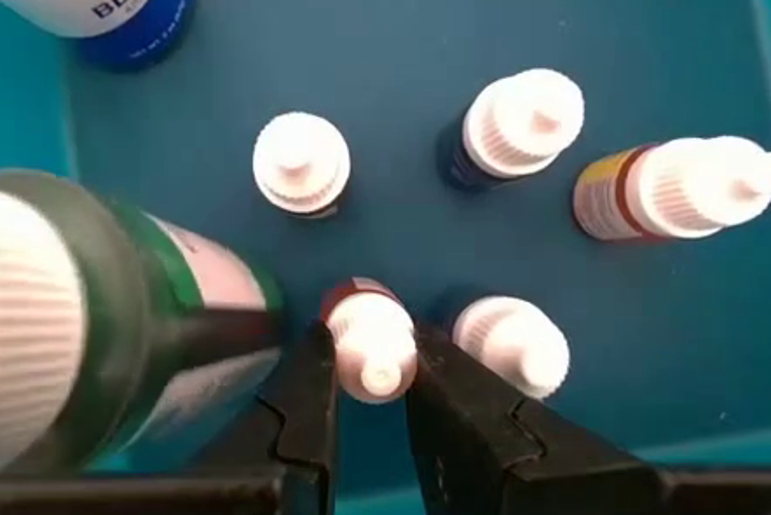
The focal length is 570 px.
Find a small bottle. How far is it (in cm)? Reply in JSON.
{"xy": [684, 187], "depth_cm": 9.6}
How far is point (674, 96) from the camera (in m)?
0.131
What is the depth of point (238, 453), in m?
0.061
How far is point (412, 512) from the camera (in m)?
0.134
